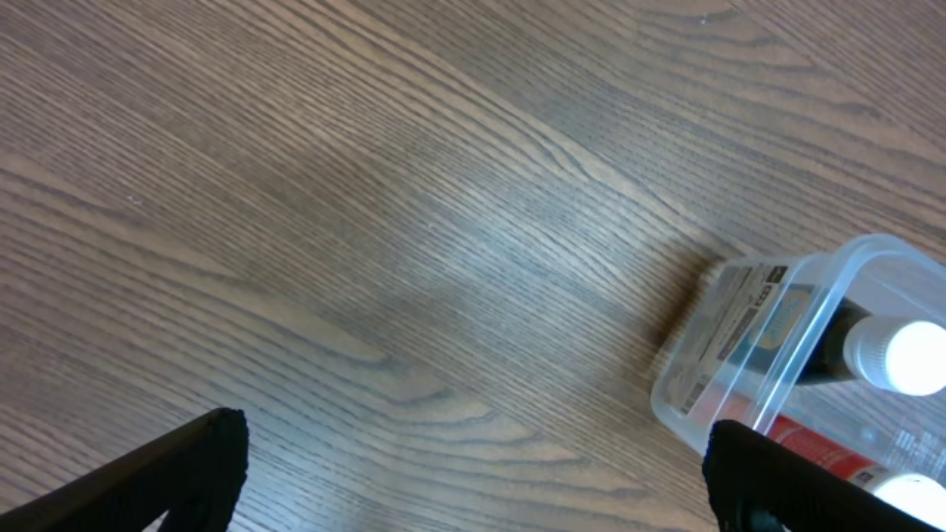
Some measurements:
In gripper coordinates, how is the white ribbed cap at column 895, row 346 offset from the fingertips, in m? Right 0.162 meters, down 0.035 meters, forward 0.080 meters.
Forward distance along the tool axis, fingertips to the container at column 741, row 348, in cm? 11.6 centimeters.
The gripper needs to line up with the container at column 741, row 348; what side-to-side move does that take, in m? Right 0.127 meters.
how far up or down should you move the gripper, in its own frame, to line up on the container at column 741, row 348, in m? Down 0.062 meters.
